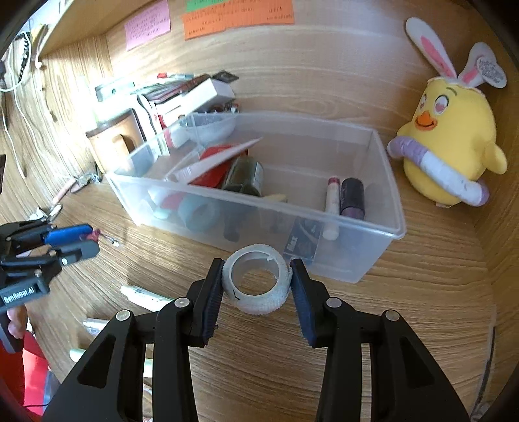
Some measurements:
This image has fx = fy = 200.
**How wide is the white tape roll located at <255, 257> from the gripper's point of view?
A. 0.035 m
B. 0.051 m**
A

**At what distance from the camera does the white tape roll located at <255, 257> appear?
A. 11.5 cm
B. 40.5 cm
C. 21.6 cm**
A

